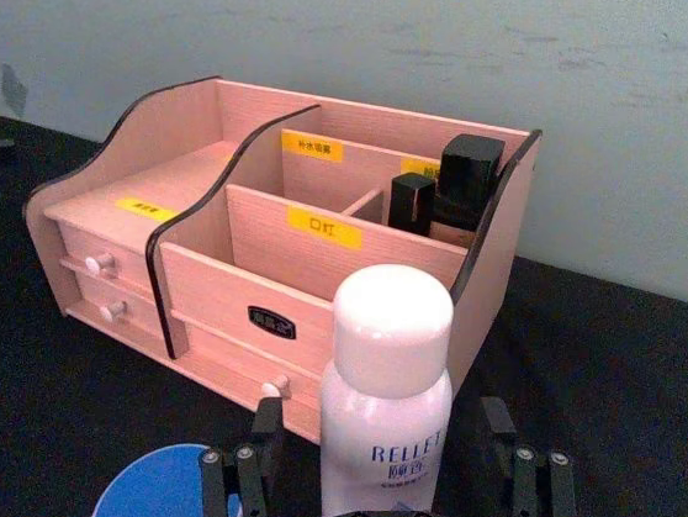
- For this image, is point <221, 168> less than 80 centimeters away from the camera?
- Yes
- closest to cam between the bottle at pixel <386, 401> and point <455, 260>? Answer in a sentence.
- From the camera's viewpoint, the closer of the bottle at pixel <386, 401> and point <455, 260> is the bottle at pixel <386, 401>.
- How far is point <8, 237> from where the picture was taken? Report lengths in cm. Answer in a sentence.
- Point <8, 237> appears at a camera distance of 45.8 centimeters.
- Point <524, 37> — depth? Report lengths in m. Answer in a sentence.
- Point <524, 37> has a depth from the camera of 0.369 meters.
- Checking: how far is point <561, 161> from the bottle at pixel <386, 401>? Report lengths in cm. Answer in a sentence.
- Taking depth into account, point <561, 161> and the bottle at pixel <386, 401> are 33.0 centimeters apart.
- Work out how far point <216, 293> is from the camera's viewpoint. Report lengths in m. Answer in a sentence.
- Point <216, 293> sits 0.266 meters from the camera.
